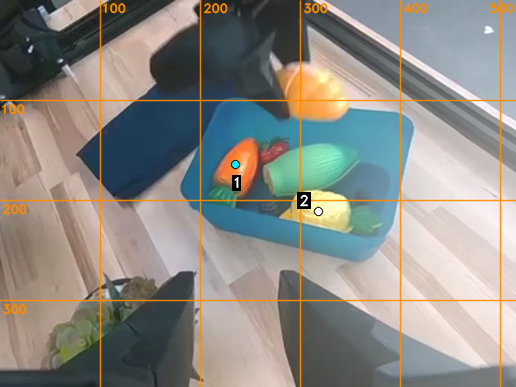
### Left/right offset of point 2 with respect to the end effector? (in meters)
Right 0.087 metres

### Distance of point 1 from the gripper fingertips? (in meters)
0.308 metres

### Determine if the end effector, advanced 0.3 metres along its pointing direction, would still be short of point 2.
No

